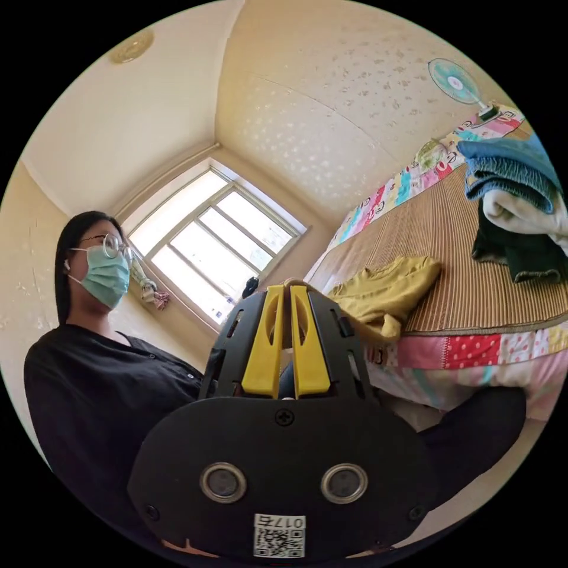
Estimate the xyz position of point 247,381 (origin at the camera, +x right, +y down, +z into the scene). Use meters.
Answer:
(-0.015, 0.038, 0.061)

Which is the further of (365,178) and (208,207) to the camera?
(208,207)

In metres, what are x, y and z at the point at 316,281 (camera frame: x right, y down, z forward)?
(0.245, -0.052, 1.265)

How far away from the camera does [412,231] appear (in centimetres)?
54.7

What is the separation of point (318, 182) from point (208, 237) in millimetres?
1638

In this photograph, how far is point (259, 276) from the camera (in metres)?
2.139

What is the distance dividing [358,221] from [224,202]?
1.972 meters

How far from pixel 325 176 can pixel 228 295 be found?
6.232ft

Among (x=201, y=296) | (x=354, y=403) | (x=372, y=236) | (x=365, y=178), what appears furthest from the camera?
(x=201, y=296)

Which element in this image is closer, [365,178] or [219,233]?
[365,178]

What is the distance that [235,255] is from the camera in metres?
2.142

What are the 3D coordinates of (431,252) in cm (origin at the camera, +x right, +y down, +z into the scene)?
(45.0, -10.8, 38.8)

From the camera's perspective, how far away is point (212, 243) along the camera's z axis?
83.20 inches

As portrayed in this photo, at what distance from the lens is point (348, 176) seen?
5.058 feet

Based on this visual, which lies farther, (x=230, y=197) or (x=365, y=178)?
(x=230, y=197)

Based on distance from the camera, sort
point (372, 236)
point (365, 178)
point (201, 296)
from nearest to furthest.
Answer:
point (372, 236)
point (365, 178)
point (201, 296)

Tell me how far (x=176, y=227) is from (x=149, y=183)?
2.712 ft

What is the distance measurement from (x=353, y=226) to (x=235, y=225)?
62.81 inches

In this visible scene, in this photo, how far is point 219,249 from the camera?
6.950 ft

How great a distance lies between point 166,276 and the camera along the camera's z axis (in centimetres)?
182.3

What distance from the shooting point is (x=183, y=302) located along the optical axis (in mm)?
1810

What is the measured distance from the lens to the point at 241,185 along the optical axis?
2281 mm

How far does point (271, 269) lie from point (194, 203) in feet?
5.271
